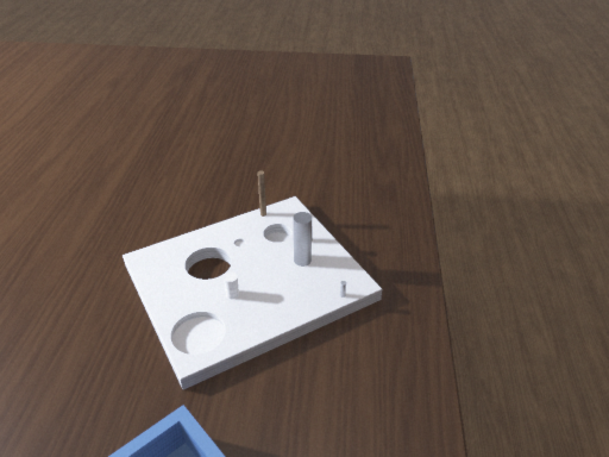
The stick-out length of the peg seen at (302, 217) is 5.0 centimetres.
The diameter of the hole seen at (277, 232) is 2.8 centimetres.
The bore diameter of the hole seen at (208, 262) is 4.2 centimetres.
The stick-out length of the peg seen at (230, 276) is 2.1 centimetres.
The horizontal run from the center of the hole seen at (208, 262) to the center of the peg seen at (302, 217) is 8.5 centimetres.
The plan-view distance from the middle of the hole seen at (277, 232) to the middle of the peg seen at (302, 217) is 4.5 centimetres.
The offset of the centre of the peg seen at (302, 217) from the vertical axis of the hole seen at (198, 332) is 11.7 centimetres.
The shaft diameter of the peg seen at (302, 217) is 1.6 centimetres.
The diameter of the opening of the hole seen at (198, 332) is 4.3 centimetres.
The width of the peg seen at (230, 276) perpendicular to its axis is 1.1 centimetres.
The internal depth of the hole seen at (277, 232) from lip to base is 1.1 centimetres.
